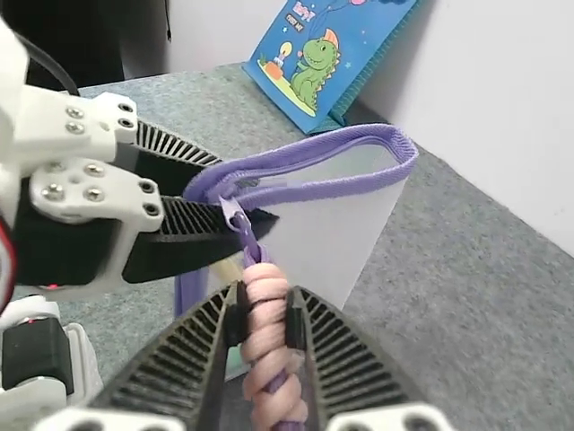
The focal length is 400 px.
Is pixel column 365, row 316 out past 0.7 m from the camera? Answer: no
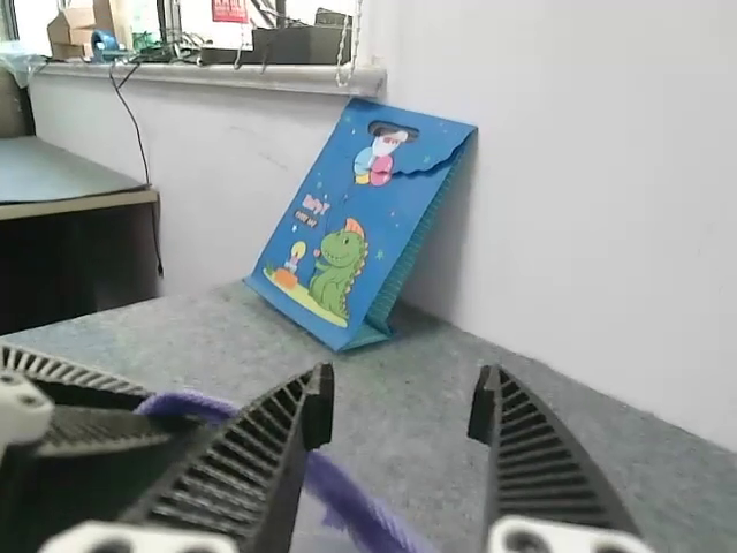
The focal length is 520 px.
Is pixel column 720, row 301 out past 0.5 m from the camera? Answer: no
